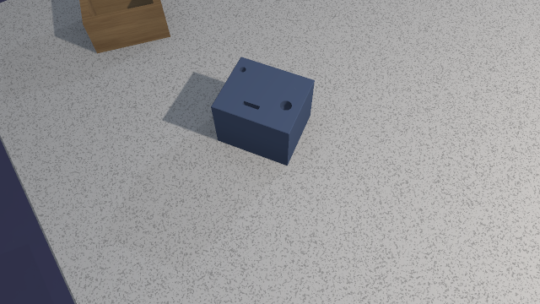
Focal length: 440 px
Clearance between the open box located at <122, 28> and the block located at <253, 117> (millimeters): 128 millimeters
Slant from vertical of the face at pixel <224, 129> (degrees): 0 deg
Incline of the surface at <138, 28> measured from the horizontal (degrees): 90 deg
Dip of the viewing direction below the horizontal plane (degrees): 60 deg
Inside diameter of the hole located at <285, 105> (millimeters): 11 millimeters
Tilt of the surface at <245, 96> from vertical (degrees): 90 deg
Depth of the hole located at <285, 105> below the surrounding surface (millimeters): 8 millimeters
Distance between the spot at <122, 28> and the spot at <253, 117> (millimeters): 218 millimeters
